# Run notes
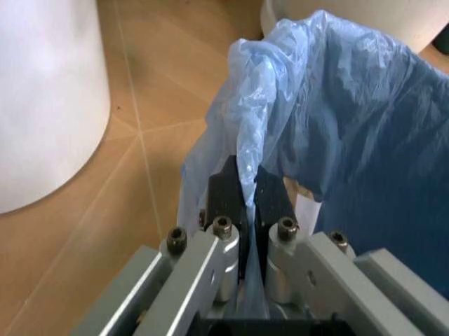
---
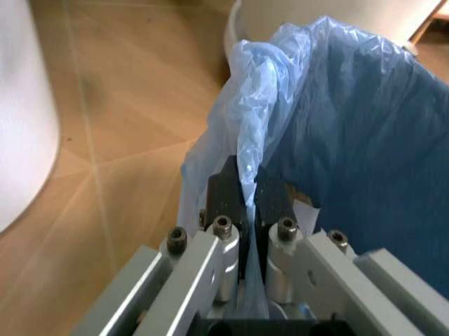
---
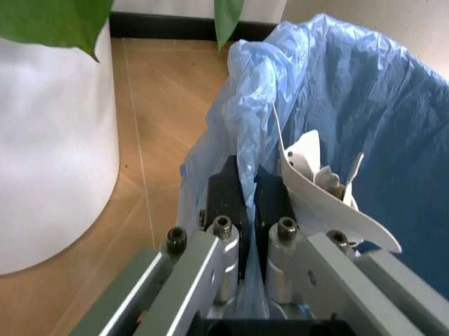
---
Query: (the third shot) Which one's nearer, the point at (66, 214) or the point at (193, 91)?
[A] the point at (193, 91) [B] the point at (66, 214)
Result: B
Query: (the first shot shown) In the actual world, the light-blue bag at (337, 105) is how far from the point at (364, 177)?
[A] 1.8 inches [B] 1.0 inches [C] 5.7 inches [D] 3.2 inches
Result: D
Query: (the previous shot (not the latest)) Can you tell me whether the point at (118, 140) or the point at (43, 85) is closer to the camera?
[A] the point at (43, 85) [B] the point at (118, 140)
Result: A
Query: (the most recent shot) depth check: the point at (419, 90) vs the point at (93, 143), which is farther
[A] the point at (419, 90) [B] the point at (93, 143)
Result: B
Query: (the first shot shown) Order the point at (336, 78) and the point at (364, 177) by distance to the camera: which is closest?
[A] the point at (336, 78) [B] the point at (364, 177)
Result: A
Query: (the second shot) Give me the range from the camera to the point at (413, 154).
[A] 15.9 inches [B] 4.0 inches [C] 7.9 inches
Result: C
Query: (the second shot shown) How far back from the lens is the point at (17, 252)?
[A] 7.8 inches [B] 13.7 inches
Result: B
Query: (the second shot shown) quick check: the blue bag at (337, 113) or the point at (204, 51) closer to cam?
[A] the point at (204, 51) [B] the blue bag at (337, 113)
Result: B
